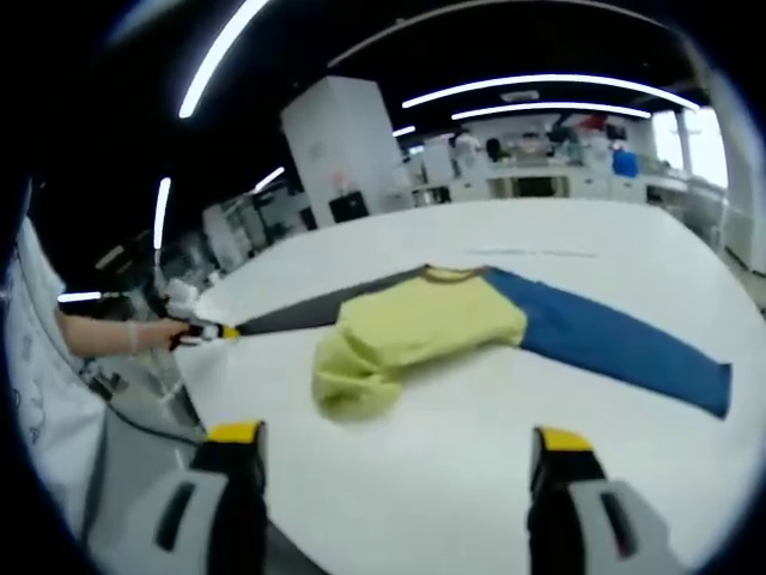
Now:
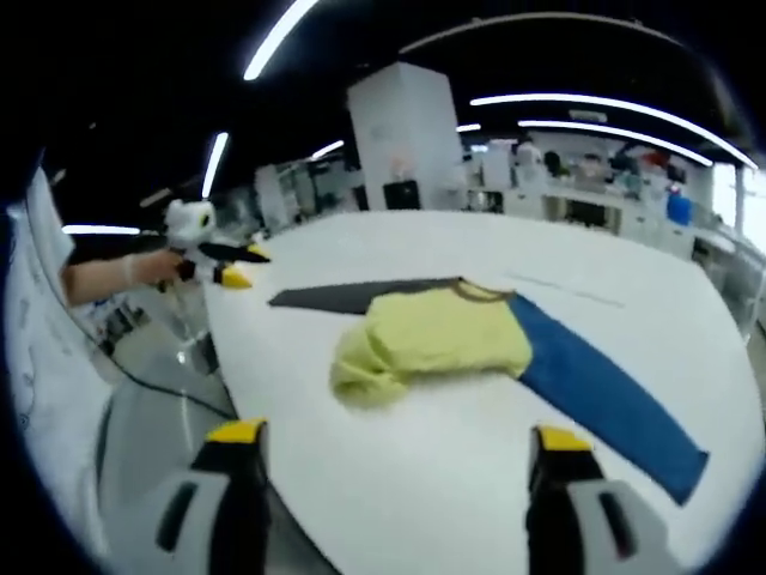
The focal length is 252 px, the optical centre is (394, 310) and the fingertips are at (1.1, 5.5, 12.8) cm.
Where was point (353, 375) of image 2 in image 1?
[336, 385]
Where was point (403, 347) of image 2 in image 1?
[387, 342]
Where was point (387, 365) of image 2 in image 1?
[373, 366]
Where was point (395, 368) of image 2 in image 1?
[383, 366]
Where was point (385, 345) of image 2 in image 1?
[367, 343]
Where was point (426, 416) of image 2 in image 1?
[432, 409]
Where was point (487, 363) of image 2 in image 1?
[480, 338]
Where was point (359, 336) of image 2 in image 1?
[335, 341]
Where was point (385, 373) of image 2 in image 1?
[374, 374]
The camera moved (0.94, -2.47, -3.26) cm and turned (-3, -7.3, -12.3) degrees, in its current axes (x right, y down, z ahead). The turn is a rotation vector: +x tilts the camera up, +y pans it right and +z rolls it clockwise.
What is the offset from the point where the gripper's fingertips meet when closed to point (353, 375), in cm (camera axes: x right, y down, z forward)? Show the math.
In image 1: (336, 385)
Lens distortion: small
Corrected for the turn = (336, 385) rotated by (3, 7.3, 12.3) degrees = (357, 359)
Parallax in y = 359 - 375 = -16 px
Pixels from centre = 359 - 310 = 49 px
Depth = (focal length * move down - pixels from centre * move ahead) / parallax = (252 * (-2.47) - 49 * (-3.26)) / (-16) = (-622.44 - (-159.74)) / (-16) = -462.7 / (-16) = 28.9 cm
Right of the camera ≈ -4.8 cm
Down from the camera ≈ 7.8 cm
From the fingertips = (right, down, depth) - fingertips = (-4.8, 7.8, 28.9) - (1.1, 5.5, 12.8) = (-5.9, 2.3, 16.1) cm
If I closed now, would that point be between the fingertips? no
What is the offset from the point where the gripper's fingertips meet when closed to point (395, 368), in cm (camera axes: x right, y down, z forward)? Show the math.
In image 1: (383, 366)
Lens distortion: small
Corrected for the turn = (383, 366) rotated by (3, 7.3, 12.3) degrees = (405, 352)
Parallax in y = 352 - 368 = -16 px
Pixels from centre = 352 - 310 = 42 px
Depth = (focal length * move down - pixels from centre * move ahead) / parallax = (252 * (-2.47) - 42 * (-3.26)) / (-16) = (-622.44 - (-136.92)) / (-16) = -485.52 / (-16) = 30.3 cm
Right of the camera = (x - centre x) * depth / focal length = (395 - 394) * 30.3 / 252 = 0.1 cm
Down from the camera = (y - centre y) * depth / focal length = (368 - 310) * 30.3 / 252 = 7.0 cm
From the fingertips = (right, down, depth) - fingertips = (0.1, 7.0, 30.3) - (1.1, 5.5, 12.8) = (-1.0, 1.5, 17.5) cm
If I closed now, would that point be between the fingertips? no
